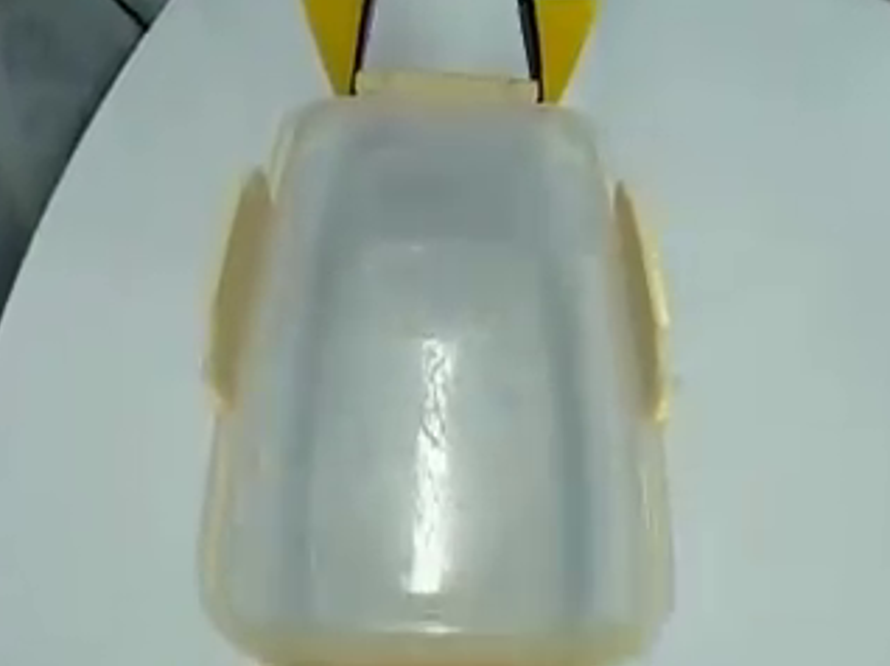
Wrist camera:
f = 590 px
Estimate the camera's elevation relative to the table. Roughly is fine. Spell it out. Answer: Twenty-one centimetres
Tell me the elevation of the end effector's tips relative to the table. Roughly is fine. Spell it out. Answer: Eight centimetres
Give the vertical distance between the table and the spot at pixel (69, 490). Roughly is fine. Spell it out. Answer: Zero centimetres
